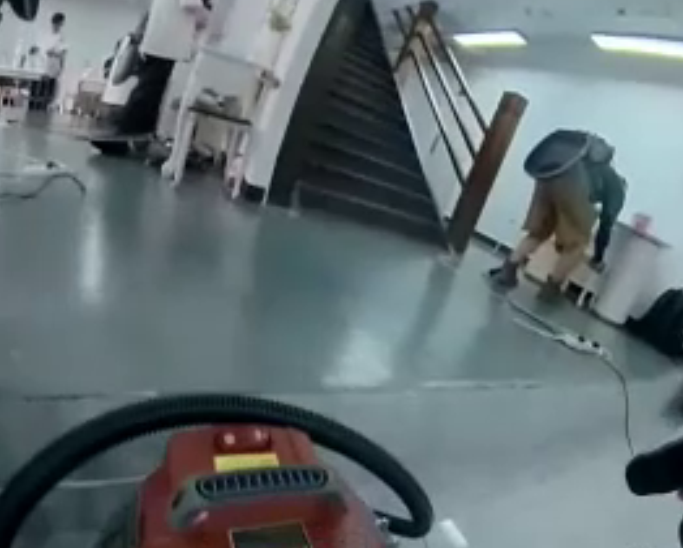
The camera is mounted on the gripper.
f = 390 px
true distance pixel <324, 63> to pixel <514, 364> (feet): 6.3
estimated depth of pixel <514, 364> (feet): 3.7
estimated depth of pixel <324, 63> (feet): 7.3
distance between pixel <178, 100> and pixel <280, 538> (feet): 11.8
